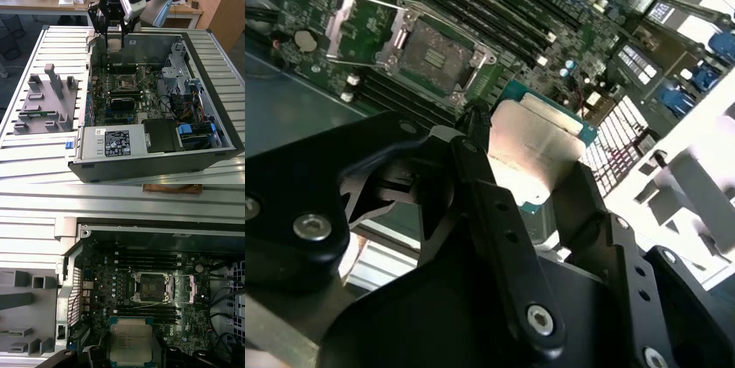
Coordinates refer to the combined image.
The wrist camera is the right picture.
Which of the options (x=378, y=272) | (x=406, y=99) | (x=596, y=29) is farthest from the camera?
(x=378, y=272)

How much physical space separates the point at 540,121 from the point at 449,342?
0.104m

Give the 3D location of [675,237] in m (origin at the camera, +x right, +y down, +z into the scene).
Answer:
(0.260, 0.074, 0.474)

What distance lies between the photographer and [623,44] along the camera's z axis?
309 mm

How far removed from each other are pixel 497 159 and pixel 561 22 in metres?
0.212

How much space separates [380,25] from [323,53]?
0.225 ft

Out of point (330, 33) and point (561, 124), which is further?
point (330, 33)

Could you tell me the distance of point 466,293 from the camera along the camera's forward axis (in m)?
0.072

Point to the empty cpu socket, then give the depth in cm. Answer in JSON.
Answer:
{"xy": [434, 54], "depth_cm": 33.4}

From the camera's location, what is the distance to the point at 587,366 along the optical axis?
68 millimetres

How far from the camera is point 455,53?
1.084ft

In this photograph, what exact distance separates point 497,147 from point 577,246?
0.177ft

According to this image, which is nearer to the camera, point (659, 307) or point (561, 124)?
point (659, 307)

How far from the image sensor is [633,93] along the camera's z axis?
289 millimetres

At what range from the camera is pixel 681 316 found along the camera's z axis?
0.099m

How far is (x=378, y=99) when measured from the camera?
36.3 cm

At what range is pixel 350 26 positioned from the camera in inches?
12.82

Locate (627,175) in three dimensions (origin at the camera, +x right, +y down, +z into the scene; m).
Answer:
(0.090, -0.006, 0.224)
